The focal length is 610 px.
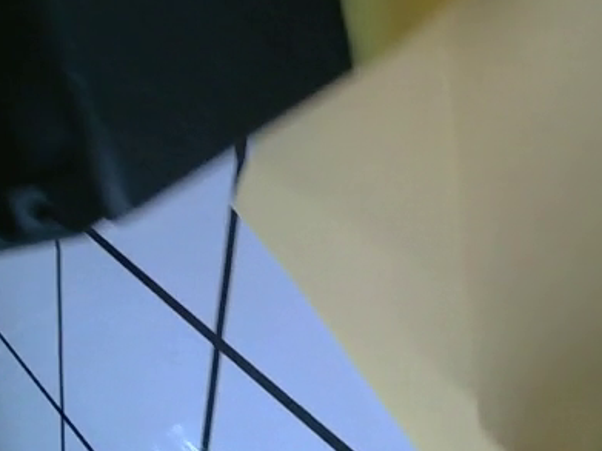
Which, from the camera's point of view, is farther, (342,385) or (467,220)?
(342,385)

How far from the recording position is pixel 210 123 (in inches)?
2.86

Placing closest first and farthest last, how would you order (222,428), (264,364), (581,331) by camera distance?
(581,331)
(264,364)
(222,428)

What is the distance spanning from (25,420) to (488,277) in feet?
0.948

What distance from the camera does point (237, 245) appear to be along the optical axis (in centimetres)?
15.3

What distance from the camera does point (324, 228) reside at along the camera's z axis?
130 mm

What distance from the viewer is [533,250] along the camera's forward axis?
0.095 m

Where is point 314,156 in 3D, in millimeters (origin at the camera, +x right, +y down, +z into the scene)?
(3, -14, 129)

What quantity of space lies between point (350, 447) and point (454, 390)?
36 millimetres

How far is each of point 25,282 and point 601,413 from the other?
24.9 centimetres

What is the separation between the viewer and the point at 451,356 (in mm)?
109

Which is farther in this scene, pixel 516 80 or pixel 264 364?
pixel 264 364

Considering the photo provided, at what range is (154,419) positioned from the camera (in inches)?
8.08

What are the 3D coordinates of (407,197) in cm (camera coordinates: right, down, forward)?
(2.0, -0.5, 11.2)

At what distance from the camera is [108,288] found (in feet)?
0.699

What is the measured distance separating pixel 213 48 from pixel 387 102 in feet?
0.164

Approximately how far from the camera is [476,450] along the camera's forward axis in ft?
0.355

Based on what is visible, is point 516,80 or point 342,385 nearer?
point 516,80

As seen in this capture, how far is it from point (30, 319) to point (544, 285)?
0.246 metres

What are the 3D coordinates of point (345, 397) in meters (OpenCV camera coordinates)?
(0.010, 0.038, 0.132)

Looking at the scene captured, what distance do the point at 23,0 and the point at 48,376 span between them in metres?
0.240

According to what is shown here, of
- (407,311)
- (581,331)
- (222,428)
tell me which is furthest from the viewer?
(222,428)

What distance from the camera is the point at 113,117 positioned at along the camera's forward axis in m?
0.071
